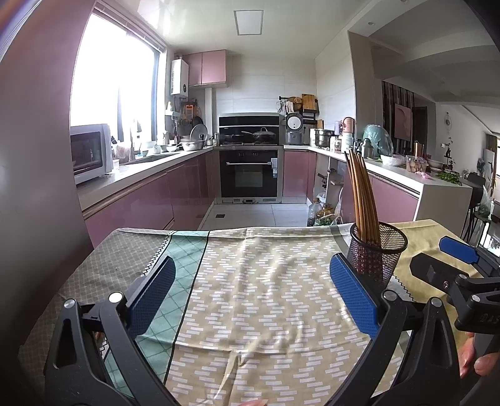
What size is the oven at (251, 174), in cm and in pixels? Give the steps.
Real size ≈ 82.8 cm
Edges: (219, 174), (283, 174)
Size in the image = 283 - 219 = 64 px
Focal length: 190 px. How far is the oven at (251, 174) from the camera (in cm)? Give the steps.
Distance = focal length × real size / size in the image = 190 × 82.8 / 64 = 245.8 cm
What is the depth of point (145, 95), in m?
1.766
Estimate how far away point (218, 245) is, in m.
0.383
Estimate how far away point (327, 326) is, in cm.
19.3
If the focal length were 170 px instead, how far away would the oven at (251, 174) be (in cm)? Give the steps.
Distance = focal length × real size / size in the image = 170 × 82.8 / 64 = 219.9 cm
